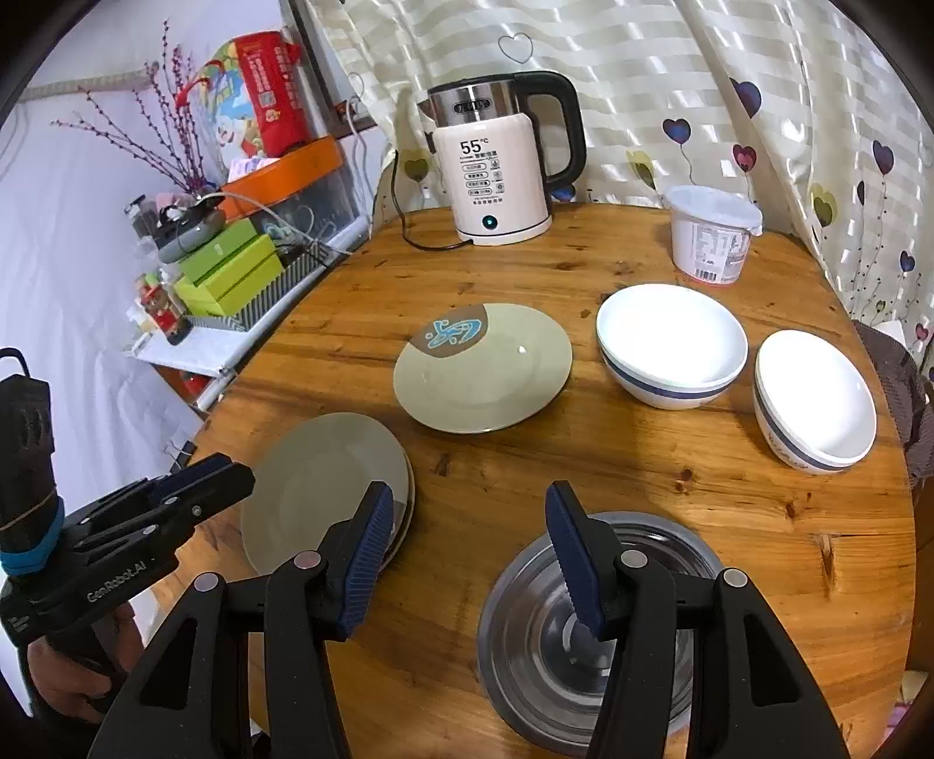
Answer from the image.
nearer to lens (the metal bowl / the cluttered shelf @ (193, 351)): The metal bowl
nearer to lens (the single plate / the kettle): The single plate
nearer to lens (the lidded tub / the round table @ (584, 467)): The round table
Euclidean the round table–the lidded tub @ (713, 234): 0.273 m
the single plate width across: 0.150 m
